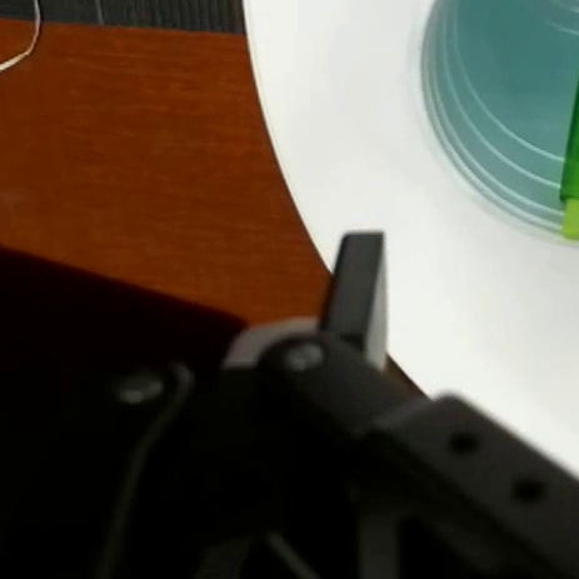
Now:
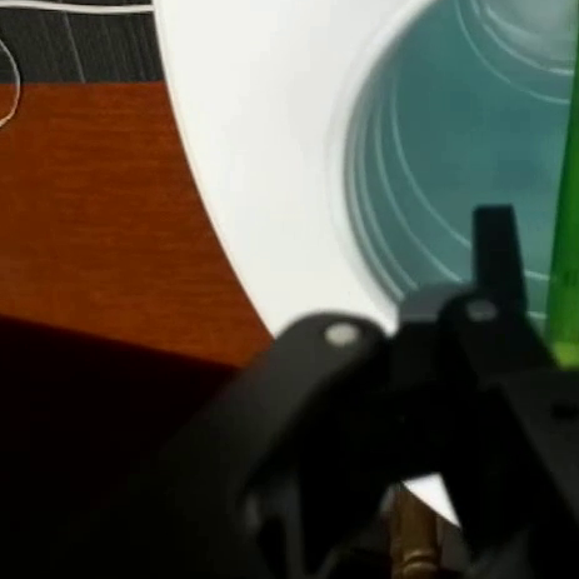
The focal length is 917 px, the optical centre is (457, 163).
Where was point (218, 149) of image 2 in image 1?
[279, 58]
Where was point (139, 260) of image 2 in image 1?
[141, 202]
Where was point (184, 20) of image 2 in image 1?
out of view
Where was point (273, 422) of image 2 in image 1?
on the gripper
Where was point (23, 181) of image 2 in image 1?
[35, 117]
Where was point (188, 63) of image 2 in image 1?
out of view
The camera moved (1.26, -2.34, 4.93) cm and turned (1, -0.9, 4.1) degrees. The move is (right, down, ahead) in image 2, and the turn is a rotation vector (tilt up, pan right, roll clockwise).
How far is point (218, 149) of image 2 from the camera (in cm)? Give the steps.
Match in image 1: (279, 58)
Lens distortion: small
With the camera's turn undone = (279, 58) rotated by (-1, 0.9, -4.1) degrees = (288, 87)
Parallax in x = 288 − 218 = 70 px
Pixels from centre = 288 − 457 = -169 px
Depth = (focal length × move right − pixels from centre × move ahead) ÷ parallax = (917 × 1.26 − (-169) × 4.93) ÷ 70 = (1155.42 − (-833.17)) ÷ 70 = 1988.59 ÷ 70 = 28.4 cm
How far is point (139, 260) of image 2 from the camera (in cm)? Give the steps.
Match in image 1: (141, 202)
Lens distortion: small
With the camera's turn undone = (141, 202) rotated by (-1, 0.9, -4.1) degrees = (161, 240)
Parallax in x = 161 − 139 = 22 px
Pixels from centre = 161 − 457 = -296 px
Depth = (focal length × move right − pixels from centre × move ahead) ÷ parallax = (917 × 1.26 − (-296) × 4.93) ÷ 22 = (1155.42 − (-1459.28)) ÷ 22 = 2614.7 ÷ 22 = 118.8 cm
